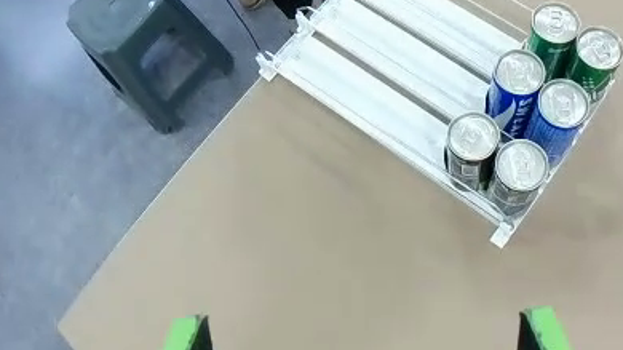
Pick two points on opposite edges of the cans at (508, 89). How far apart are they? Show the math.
Actual size: about 4.7 cm
Endpoints: (490, 83), (535, 100)
Apparent size = sqrt((535 - 490)^2 + (100 - 83)^2) = 48 px
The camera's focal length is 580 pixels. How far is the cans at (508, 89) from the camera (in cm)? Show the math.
Depth = focal length * actual size / apparent size = 580 * 4.7 / 48 = 56.8 cm
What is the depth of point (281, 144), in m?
0.707
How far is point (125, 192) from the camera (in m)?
1.669
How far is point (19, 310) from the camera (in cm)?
154.4
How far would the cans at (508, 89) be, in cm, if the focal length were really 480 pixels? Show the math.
Depth = focal length * actual size / apparent size = 480 * 4.7 / 48 = 47.0 cm
